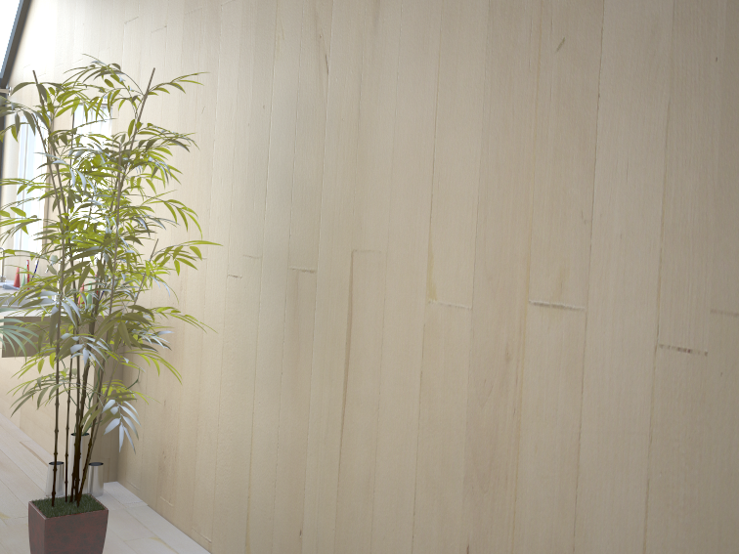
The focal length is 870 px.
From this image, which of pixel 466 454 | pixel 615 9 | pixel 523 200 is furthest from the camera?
pixel 466 454

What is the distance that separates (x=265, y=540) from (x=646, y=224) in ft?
6.03

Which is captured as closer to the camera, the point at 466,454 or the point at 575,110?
the point at 575,110

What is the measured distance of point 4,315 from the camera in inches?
151

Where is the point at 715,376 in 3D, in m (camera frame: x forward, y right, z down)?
(1.60, 0.64, 0.19)

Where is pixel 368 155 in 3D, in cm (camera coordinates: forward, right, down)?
(253, 0, -36)

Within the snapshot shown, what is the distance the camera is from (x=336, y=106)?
267 centimetres

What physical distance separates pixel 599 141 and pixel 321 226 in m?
1.12

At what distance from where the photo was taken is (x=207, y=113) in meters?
3.43

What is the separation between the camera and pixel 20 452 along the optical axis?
455 cm

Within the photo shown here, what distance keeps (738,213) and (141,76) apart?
3133mm

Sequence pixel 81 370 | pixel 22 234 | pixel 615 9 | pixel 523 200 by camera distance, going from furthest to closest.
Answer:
pixel 22 234, pixel 81 370, pixel 523 200, pixel 615 9

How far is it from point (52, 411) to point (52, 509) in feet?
5.74

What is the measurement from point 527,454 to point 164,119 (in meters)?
2.45

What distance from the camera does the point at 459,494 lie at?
85.8 inches

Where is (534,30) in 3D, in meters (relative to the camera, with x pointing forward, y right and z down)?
(1.98, 0.39, -0.58)

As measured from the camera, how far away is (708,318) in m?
1.61

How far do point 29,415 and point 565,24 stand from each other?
13.1 ft

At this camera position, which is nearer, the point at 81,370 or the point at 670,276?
the point at 670,276

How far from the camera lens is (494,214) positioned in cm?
209

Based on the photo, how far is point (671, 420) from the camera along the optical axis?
5.50 ft

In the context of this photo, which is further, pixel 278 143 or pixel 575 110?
pixel 278 143

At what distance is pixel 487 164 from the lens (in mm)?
2108
